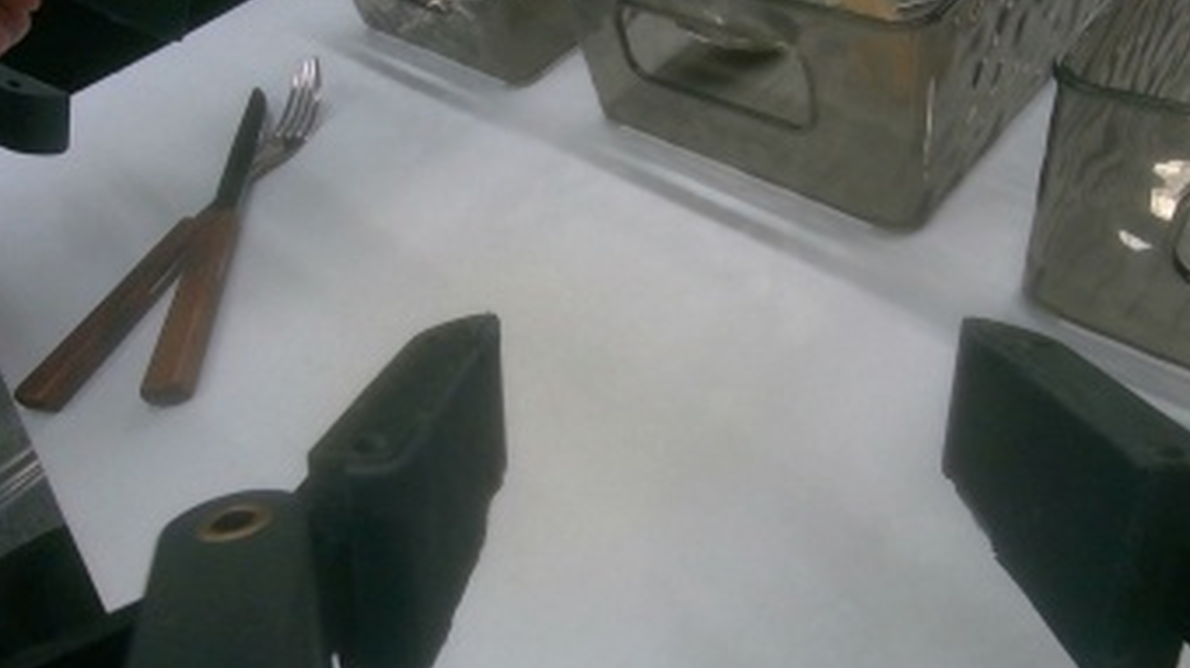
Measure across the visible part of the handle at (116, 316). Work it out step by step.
Physical span ≈ 8.5 cm
Edges: (30, 406), (190, 240)
Span in the image = √((190 - 30)² + (406 - 240)²) = 231 px
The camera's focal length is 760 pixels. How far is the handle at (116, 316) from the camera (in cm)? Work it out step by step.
Depth = focal length · physical span / span in the image = 760 · 8.5 / 231 = 28.0 cm
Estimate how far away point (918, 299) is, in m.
0.232
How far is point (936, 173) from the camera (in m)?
0.237
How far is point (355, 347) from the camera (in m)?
0.269
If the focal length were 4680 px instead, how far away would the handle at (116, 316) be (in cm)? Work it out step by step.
Depth = focal length · physical span / span in the image = 4680 · 8.5 / 231 = 172.2 cm
